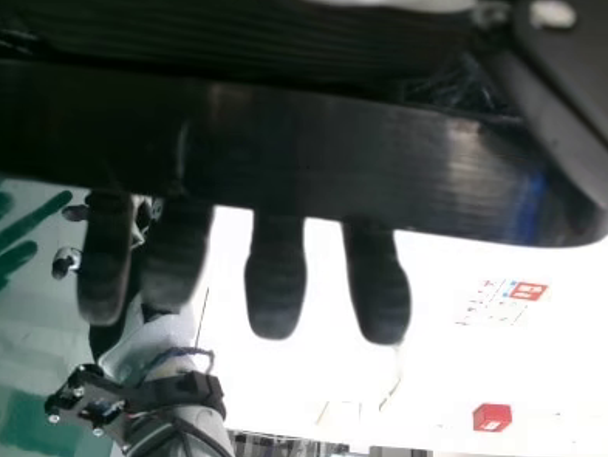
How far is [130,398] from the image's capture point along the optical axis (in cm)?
29.1

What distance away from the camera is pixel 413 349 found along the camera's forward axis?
125.8 cm

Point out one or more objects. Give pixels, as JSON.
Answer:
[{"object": "door", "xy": [200, 143]}]

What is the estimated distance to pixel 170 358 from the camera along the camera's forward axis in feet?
1.050

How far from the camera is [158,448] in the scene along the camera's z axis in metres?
0.289

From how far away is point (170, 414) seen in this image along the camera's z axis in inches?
11.54

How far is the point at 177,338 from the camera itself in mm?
337
